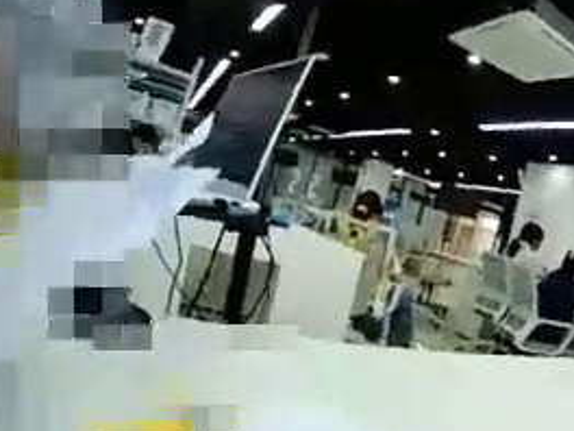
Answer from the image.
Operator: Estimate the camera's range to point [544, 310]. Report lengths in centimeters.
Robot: ~264.3cm
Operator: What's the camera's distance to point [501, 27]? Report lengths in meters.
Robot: ~2.786m
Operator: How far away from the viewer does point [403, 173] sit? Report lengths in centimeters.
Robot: ~512.3cm
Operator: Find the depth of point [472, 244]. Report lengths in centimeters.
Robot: ~492.4cm
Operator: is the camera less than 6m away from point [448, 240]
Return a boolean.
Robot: true
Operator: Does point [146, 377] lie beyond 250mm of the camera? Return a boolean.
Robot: true
